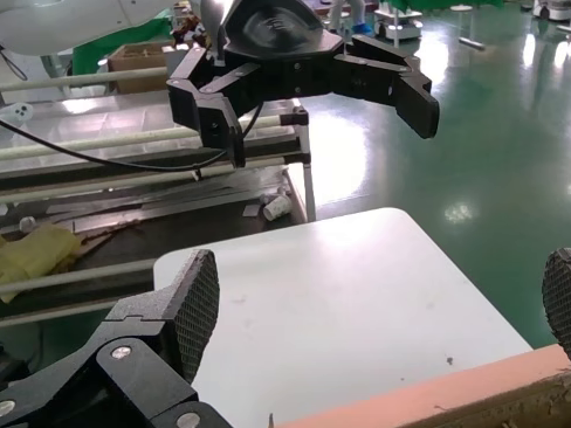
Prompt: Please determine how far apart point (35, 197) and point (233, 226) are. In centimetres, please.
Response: My estimate is 60.2 centimetres.

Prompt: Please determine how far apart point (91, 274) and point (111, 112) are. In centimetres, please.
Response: My estimate is 53.8 centimetres.

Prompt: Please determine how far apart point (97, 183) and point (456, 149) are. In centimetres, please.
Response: My estimate is 225.4 centimetres.

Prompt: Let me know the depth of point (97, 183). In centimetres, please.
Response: 137.0 centimetres from the camera.

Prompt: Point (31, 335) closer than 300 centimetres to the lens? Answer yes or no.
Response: Yes

